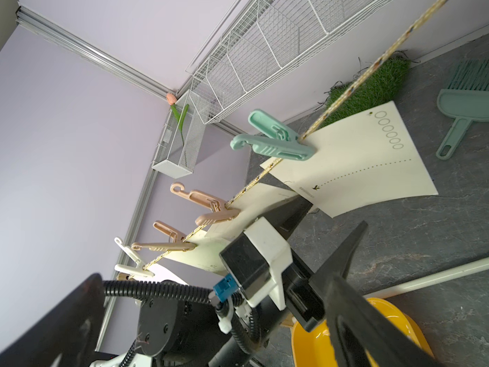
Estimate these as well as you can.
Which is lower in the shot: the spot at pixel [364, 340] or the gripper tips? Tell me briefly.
The spot at pixel [364, 340] is lower in the shot.
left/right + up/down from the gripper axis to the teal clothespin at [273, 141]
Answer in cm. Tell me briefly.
Go 4.3 centimeters to the right and 2.1 centimeters up.
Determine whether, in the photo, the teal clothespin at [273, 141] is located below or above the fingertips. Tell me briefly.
The teal clothespin at [273, 141] appears above the fingertips in the photo.
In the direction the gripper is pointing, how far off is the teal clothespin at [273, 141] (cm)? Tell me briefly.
Approx. 9.1 centimeters.
